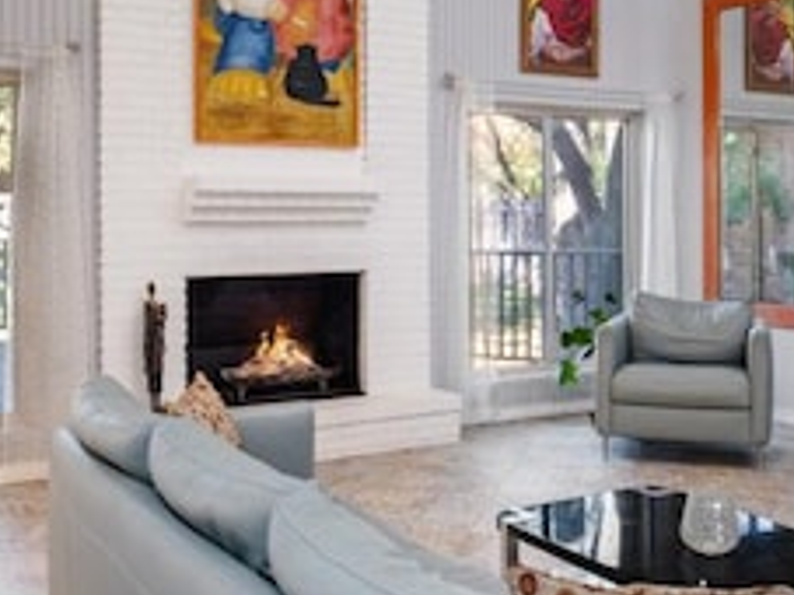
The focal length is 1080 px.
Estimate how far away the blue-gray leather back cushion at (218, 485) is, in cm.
205.7
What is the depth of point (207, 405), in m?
3.141
